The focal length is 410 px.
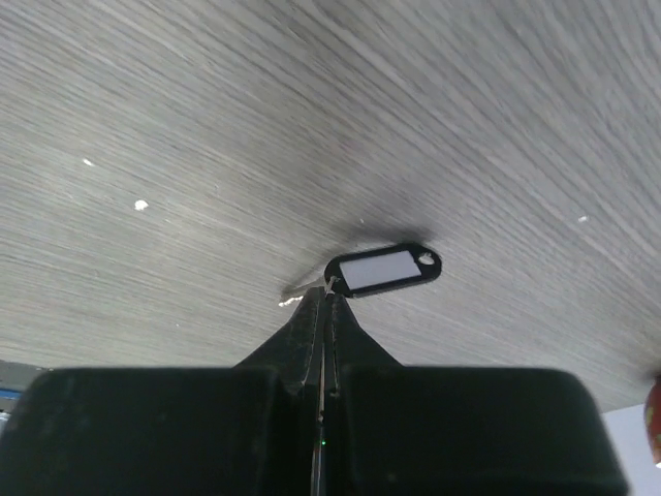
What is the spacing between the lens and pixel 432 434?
3.1 centimetres

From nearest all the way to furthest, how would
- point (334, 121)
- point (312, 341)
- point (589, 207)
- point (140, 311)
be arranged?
1. point (312, 341)
2. point (334, 121)
3. point (589, 207)
4. point (140, 311)

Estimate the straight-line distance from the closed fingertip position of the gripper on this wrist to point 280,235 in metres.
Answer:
0.033

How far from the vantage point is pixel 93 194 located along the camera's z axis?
141mm

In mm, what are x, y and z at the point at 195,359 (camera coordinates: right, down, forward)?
(-90, 74, 267)

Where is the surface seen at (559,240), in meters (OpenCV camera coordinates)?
(0.100, -0.003, 0.177)

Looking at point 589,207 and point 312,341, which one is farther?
point 589,207

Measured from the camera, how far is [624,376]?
0.344 metres

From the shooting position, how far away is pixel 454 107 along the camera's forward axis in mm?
119

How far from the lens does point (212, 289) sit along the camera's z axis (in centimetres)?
19.6

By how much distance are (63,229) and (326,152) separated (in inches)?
4.24

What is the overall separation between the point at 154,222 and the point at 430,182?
0.105 metres

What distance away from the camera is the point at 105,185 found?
13.7 cm

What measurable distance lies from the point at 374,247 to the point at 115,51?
0.115 metres

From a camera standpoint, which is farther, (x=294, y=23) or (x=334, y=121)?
(x=334, y=121)

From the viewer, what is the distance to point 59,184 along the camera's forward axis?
13.6 centimetres

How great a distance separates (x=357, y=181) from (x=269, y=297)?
89 millimetres

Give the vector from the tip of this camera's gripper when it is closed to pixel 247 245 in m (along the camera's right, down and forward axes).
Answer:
(-0.033, -0.019, 0.020)

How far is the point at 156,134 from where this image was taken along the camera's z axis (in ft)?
0.400

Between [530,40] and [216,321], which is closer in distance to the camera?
[530,40]

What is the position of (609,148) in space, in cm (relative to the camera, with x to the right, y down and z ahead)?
(9.4, -3.4, 13.5)

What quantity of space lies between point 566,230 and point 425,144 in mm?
86

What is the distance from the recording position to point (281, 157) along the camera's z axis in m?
0.132

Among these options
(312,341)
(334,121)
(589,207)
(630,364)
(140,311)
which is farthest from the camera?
(630,364)

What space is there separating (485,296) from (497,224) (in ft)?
0.204

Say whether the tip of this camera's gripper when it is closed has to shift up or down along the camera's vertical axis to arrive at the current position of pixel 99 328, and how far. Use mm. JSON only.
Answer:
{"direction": "down", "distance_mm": 27}

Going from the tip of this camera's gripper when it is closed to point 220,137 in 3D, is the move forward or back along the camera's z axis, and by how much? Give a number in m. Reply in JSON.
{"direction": "back", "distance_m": 0.025}
